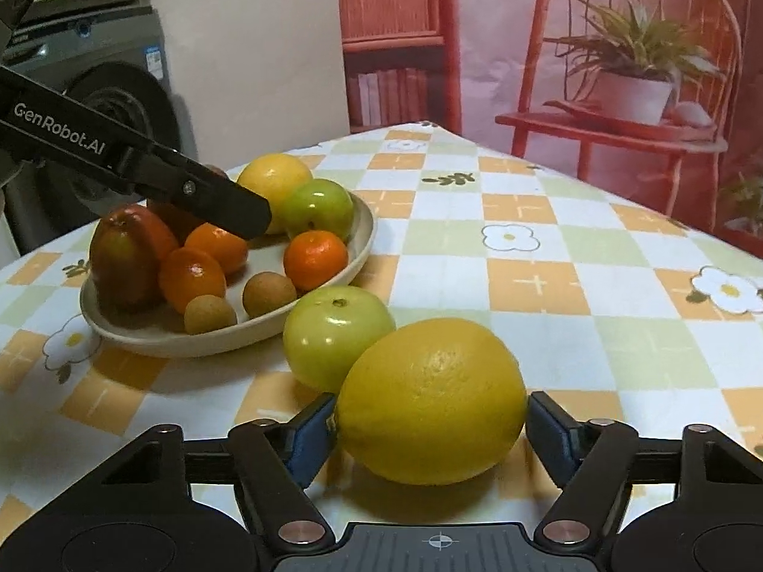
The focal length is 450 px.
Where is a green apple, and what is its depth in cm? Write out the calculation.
Position in the image: (333, 324)
Endpoints: (293, 374), (367, 291)
Apparent size = sqrt((367 - 293)^2 + (374 - 291)^2) = 111 px
Actual size ≈ 4.5 cm
Depth = focal length * actual size / apparent size = 450 * 4.5 / 111 = 18.2 cm
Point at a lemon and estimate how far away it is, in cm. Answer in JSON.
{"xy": [430, 407], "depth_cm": 11.3}
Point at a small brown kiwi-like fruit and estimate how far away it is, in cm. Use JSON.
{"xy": [269, 291], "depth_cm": 21.1}
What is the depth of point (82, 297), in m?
0.208
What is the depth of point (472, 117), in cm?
76.2
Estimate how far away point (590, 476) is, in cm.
7.2
